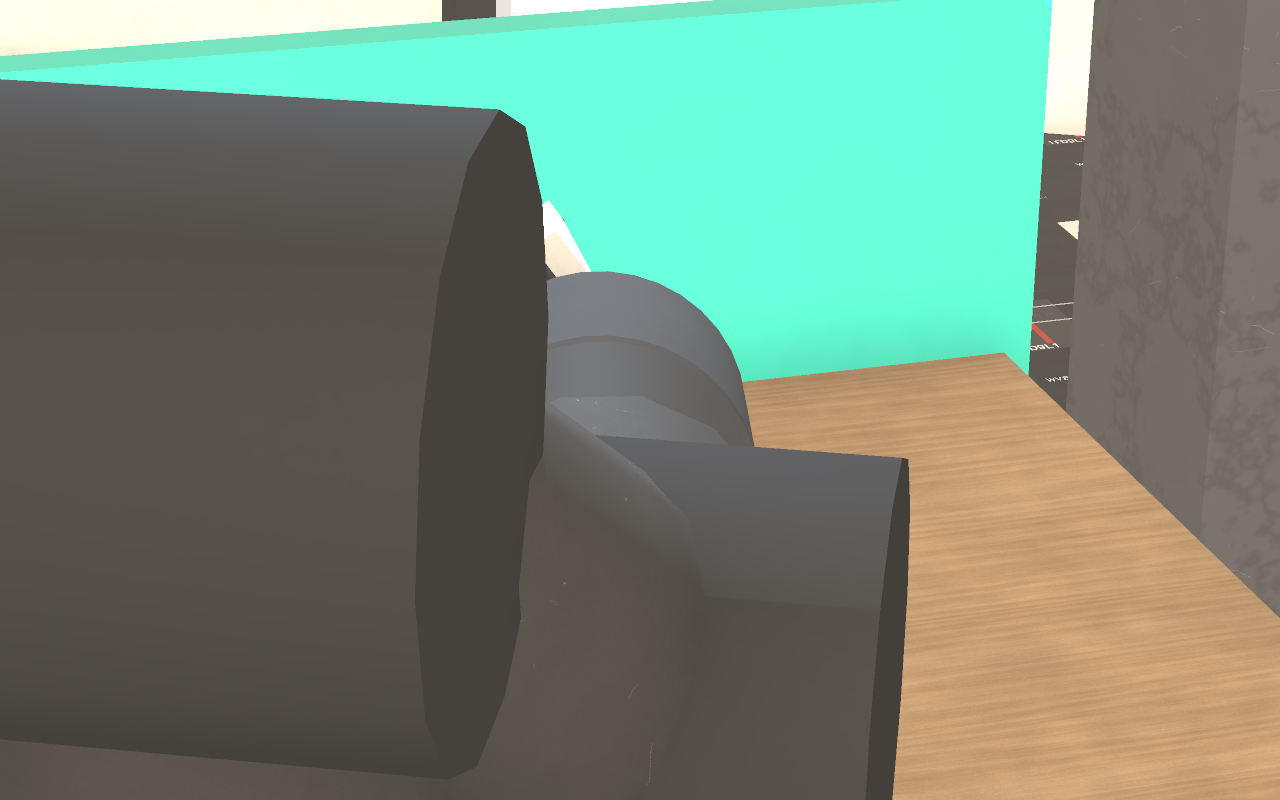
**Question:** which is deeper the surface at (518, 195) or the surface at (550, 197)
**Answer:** the surface at (550, 197)

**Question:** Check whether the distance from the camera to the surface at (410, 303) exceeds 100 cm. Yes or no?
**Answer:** no

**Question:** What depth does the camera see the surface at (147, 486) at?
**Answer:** 42 cm

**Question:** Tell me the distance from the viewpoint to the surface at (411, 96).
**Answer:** 125 cm

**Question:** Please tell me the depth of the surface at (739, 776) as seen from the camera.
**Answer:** 54 cm

